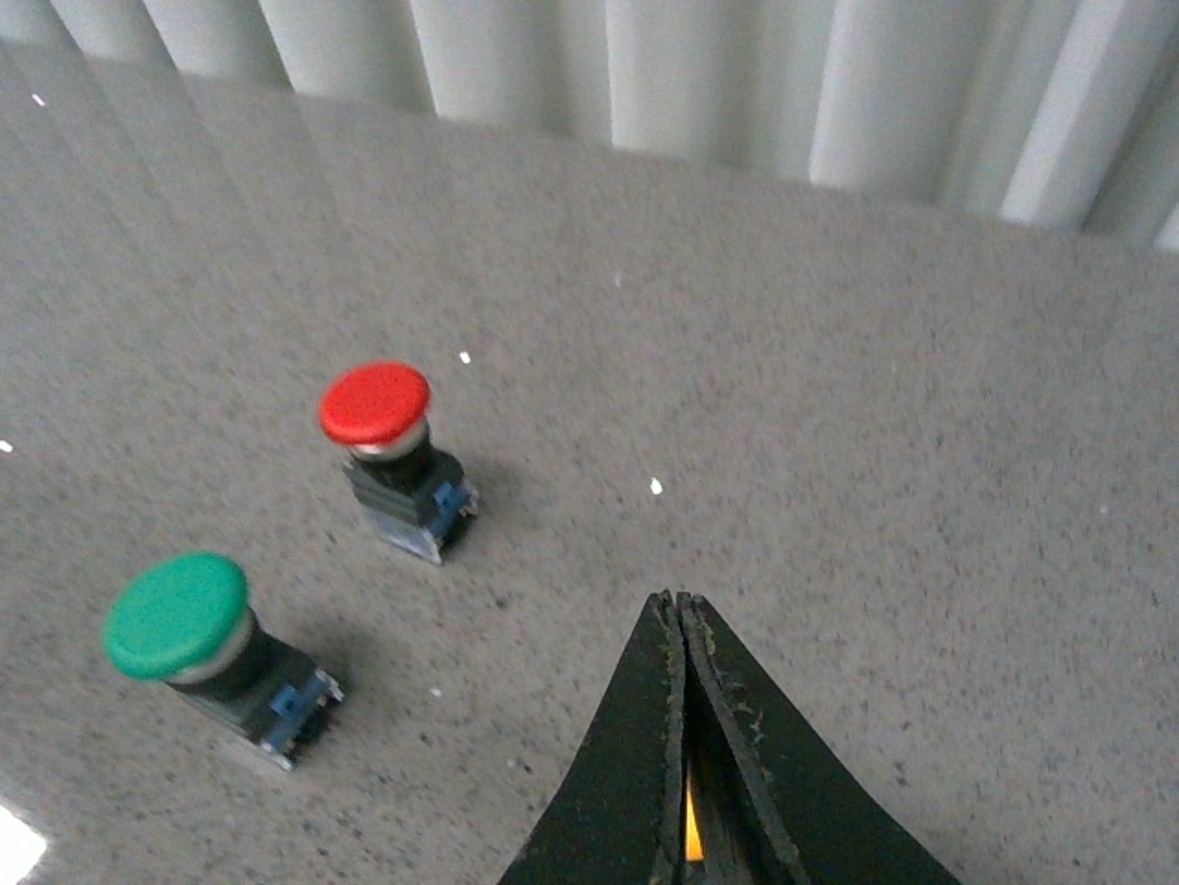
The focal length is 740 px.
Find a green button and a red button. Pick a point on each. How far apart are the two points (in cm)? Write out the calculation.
Green button: pixel (174, 616), depth ≈ 19.9 cm
Red button: pixel (374, 401), depth ≈ 24.7 cm
Gap in the image plane ≈ 7.5 cm
Depth gap = 24.7 - 19.9 = 4.8 cm
Distance = √(gap in the image plane² + depth gap²) = √(7.5² + 4.8²) = 8.9 cm
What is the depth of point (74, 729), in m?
0.262
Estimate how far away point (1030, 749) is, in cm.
23.3
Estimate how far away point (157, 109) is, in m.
0.631
